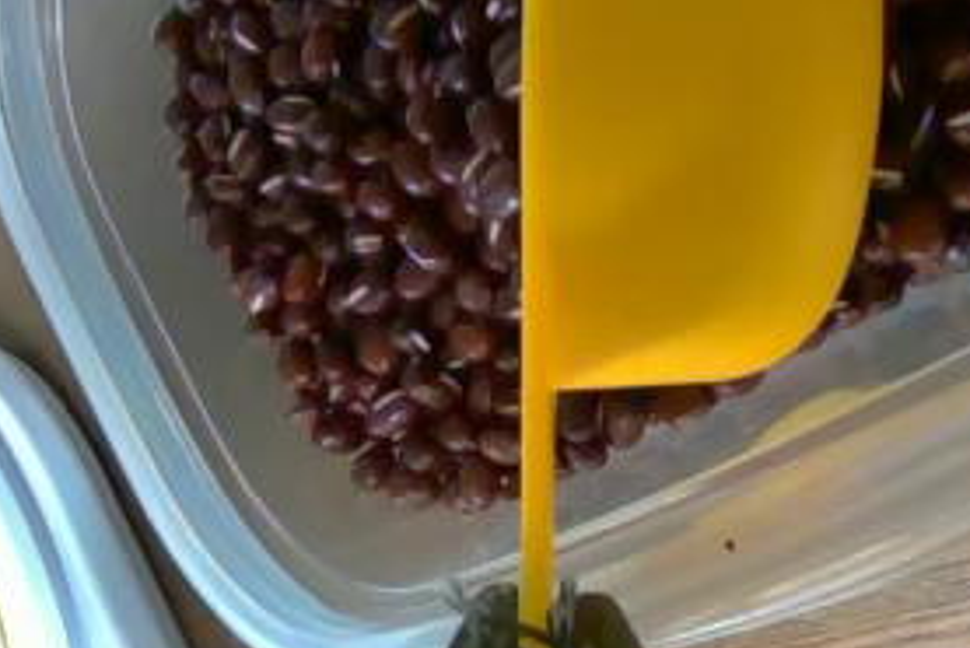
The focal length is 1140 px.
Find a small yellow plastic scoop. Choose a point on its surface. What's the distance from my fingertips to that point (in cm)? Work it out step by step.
Where the fingertips would meet: at (562, 646), depth: about 9.5 cm
Small yellow plastic scoop: at (702, 33), depth: about 9.6 cm
Ahead = object depth - fingertip depth = 9.6 - 9.5 = 0.1 cm
Right of the fingertips: about 1.2 cm
Down from the fingertips: about -5.1 cm
Total distance = sqrt(ahead^2 + right^2 + down^2) = sqrt(0.1^2 + 1.2^2 + (-5.1)^2) = 5.2 cm
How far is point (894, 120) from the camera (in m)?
0.112
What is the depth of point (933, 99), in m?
0.109
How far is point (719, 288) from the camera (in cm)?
9.9
